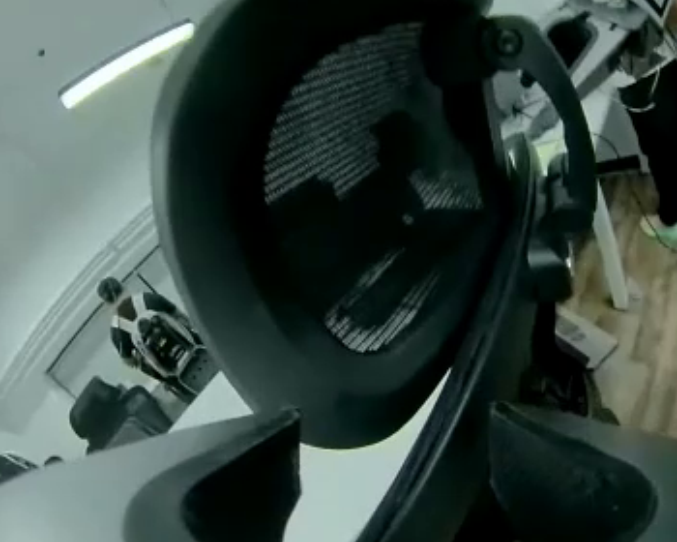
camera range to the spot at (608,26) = 0.16 metres
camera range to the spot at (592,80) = 0.18 metres
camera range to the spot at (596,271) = 1.10 metres
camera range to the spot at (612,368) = 0.77 metres
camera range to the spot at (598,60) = 0.17 metres
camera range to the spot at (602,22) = 0.16 metres
